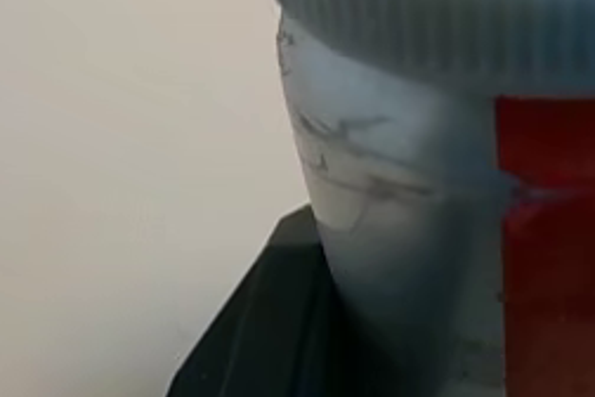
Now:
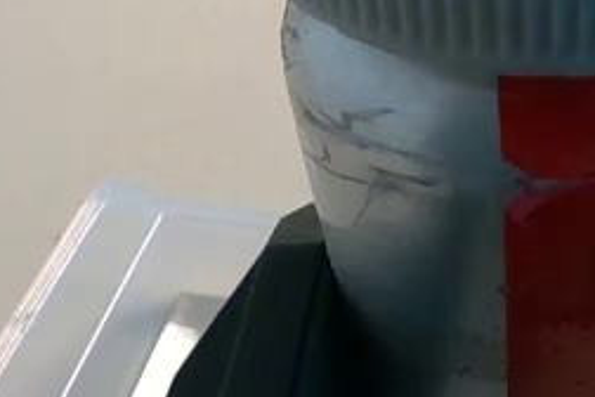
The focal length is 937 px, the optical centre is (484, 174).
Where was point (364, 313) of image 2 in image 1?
on the gripper
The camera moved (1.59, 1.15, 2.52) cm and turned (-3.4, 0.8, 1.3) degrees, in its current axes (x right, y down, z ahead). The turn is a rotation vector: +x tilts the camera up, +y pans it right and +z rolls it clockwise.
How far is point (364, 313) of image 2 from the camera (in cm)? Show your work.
In image 1: it moves with the camera, so can't triangulate
Depth ≈ 9.4 cm
